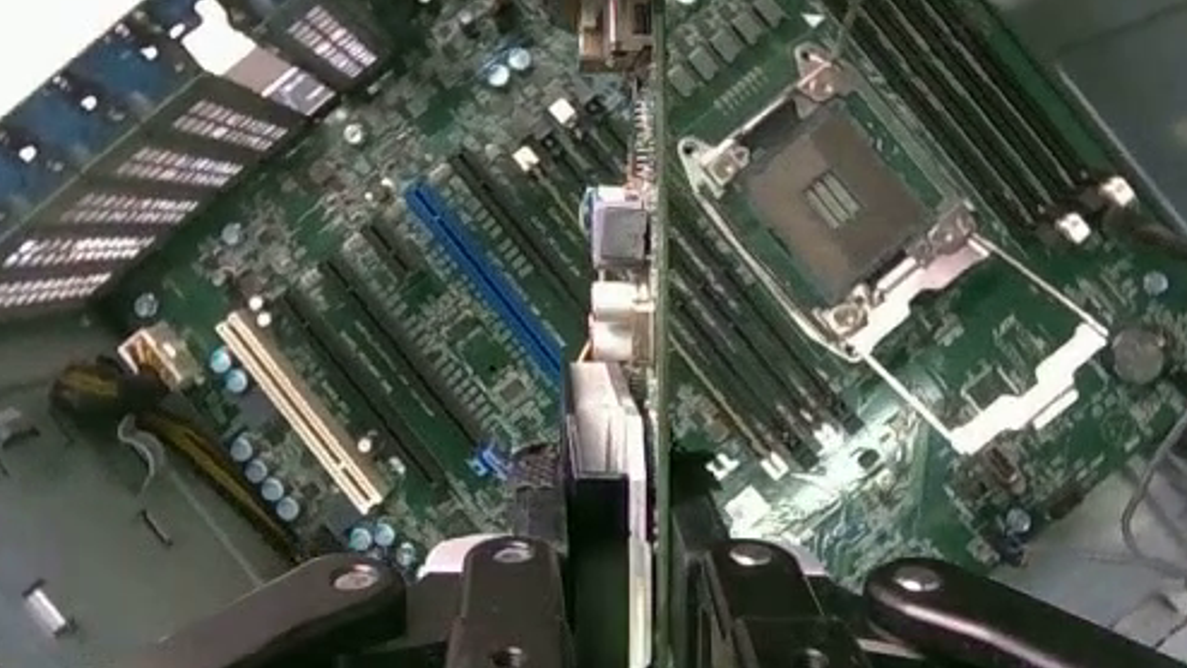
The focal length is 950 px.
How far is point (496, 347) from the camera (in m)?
0.35
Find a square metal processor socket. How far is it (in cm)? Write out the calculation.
Pixel: (830, 198)
Edges: (785, 141), (884, 268)
Size in pixels = √((884 - 785)² + (268 - 141)²) = 161 px
True size ≈ 5.8 cm
Depth = focal length × true size / size in pixels = 950 × 5.8 / 161 = 34.2 cm
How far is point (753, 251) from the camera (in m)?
0.34
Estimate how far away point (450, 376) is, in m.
0.35
